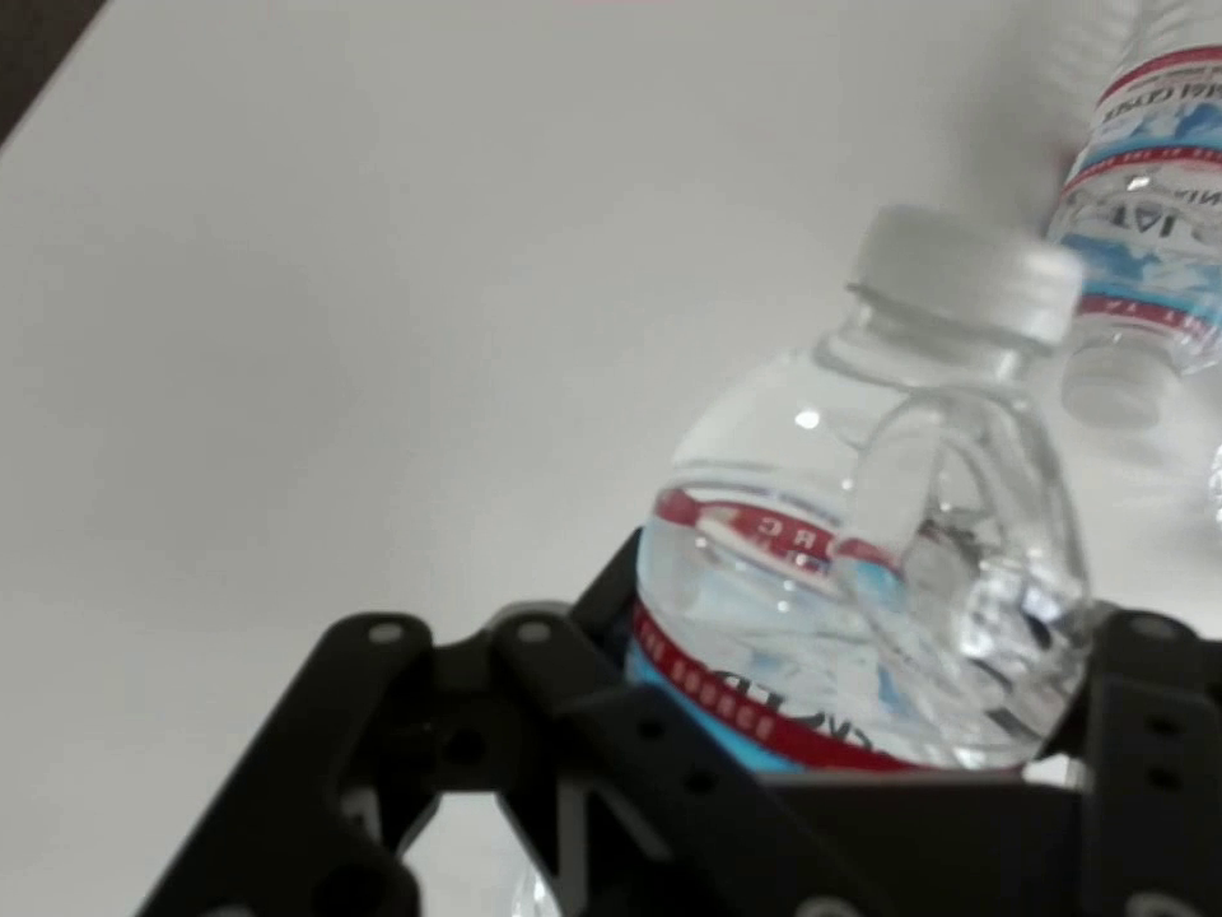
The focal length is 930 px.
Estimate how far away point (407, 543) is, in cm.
23.6
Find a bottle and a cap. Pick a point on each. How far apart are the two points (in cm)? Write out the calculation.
Bottle: pixel (1179, 218), depth ≈ 24.4 cm
Cap: pixel (969, 271), depth ≈ 13.2 cm
Difference across the image ≈ 10.6 cm
Depth difference = 24.4 − 13.2 = 11.2 cm
Distance = √(difference across the image² + depth difference²) = √(10.6² + 11.2²) = 15.4 cm
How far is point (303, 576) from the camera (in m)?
0.229
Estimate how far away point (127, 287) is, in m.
0.230
